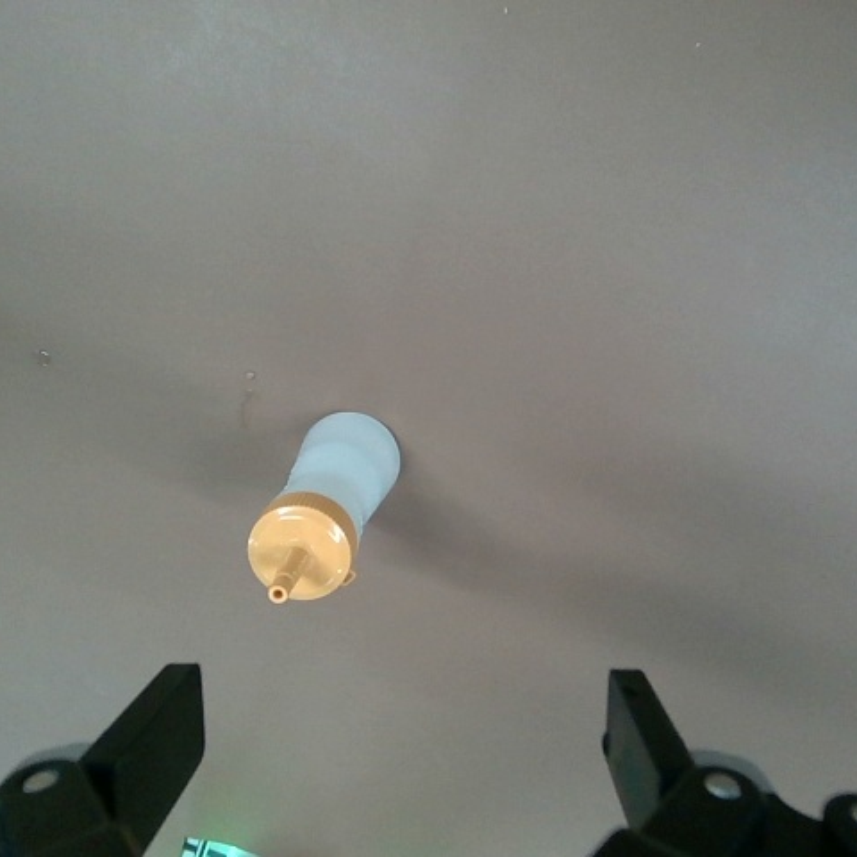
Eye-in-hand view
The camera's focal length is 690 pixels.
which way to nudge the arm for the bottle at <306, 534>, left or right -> It's left for the bottle at <306, 534>.
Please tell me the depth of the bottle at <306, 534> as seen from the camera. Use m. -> I'd estimate 0.344 m.
